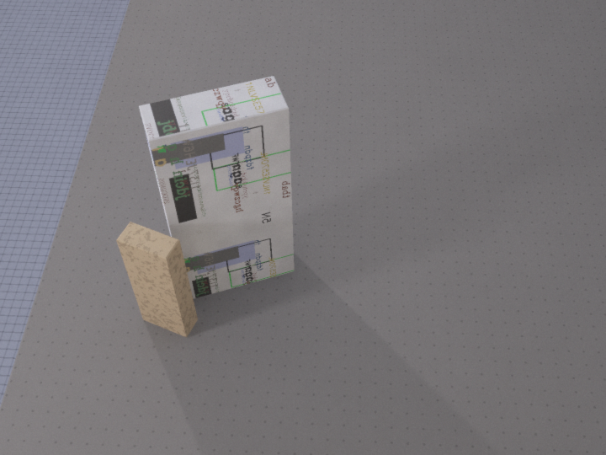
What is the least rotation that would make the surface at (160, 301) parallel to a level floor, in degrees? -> 90°
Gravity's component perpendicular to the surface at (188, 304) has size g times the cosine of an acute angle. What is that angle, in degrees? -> 90°
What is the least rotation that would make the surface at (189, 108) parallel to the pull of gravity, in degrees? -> 90°
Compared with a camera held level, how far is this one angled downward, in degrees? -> 52°
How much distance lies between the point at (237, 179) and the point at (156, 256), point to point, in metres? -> 0.076 meters
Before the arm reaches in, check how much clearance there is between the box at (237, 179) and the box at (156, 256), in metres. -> 0.012 meters
